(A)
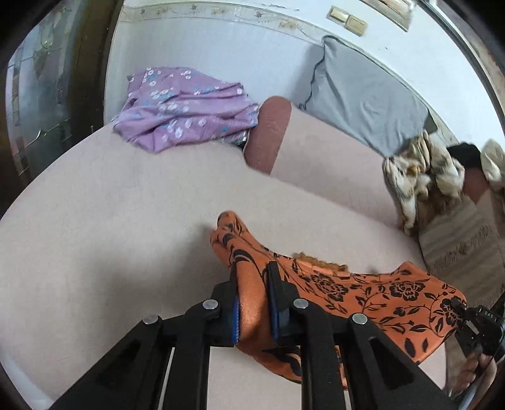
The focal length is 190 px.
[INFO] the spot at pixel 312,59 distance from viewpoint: 57.5 cm.
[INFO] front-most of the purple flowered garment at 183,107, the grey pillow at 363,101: The purple flowered garment.
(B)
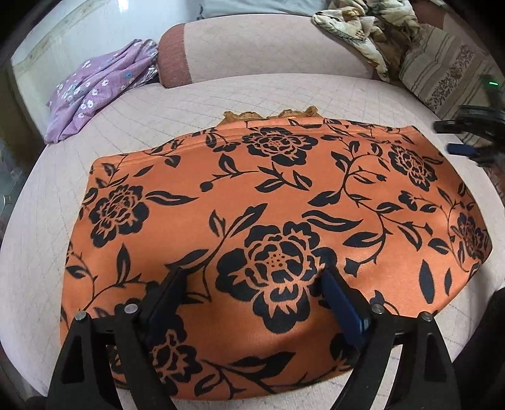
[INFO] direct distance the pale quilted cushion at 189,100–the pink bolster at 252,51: 27.4 cm.
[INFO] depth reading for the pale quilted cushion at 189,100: 33.8 cm.
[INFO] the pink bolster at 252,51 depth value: 40.4 cm.
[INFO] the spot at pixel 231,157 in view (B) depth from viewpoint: 18.3 cm.
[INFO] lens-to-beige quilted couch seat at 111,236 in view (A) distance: 26.9 cm.
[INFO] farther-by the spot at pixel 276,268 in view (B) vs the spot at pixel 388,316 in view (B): 5.5 cm.
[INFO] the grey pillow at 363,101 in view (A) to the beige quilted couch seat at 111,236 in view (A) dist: 87.3 cm.
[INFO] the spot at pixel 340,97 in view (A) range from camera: 56.7 cm.
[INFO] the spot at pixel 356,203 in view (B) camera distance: 14.4 cm.
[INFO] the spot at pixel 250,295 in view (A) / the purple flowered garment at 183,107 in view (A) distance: 56.1 cm.
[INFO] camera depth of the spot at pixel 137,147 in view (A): 45.7 cm.
